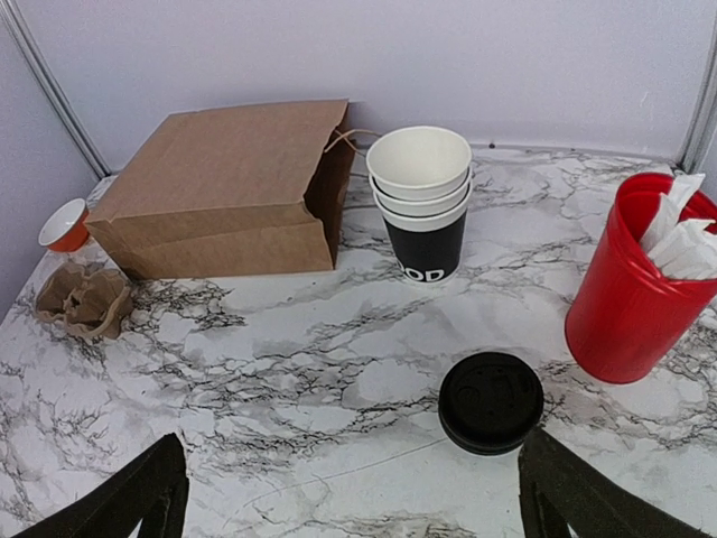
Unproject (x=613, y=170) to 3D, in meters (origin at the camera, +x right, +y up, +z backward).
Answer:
(0.375, 0.134, -0.449)

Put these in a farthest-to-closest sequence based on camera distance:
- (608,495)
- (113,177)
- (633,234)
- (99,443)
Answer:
(113,177), (99,443), (633,234), (608,495)

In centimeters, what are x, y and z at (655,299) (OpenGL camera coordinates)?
(19.6, -2.2, -19.3)

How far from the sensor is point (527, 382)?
27.7cm

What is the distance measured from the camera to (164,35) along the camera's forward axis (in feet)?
1.647

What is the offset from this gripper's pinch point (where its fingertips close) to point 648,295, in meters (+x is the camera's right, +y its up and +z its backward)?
(0.190, 0.033, -0.103)

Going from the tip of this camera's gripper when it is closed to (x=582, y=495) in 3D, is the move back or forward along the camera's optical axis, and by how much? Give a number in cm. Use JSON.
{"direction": "back", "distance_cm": 3.2}

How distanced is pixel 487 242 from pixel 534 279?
7.1 centimetres

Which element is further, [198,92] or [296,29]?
[198,92]

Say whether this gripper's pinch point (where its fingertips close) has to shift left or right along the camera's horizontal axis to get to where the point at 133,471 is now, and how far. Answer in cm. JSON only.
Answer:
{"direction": "left", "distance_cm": 5.0}

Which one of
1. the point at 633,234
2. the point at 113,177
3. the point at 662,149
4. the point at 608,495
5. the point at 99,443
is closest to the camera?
the point at 608,495

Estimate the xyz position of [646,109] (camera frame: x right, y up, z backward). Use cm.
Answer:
(44.2, 23.2, -42.3)

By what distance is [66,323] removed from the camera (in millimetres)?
407

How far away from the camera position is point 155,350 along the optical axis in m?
0.409

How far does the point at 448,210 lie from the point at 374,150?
82 mm

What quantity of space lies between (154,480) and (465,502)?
0.262 metres

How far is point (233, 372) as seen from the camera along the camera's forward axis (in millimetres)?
373

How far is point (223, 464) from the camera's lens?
0.309 metres

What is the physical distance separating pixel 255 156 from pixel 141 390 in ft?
0.962

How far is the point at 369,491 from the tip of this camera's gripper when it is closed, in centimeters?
22.3

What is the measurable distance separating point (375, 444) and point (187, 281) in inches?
12.41

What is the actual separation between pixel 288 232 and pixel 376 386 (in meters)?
0.183

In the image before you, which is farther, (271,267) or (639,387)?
(271,267)

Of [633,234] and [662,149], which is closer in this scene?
[633,234]

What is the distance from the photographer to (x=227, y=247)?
430 millimetres

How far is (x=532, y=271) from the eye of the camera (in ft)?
1.236

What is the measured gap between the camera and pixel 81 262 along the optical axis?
1.849 feet
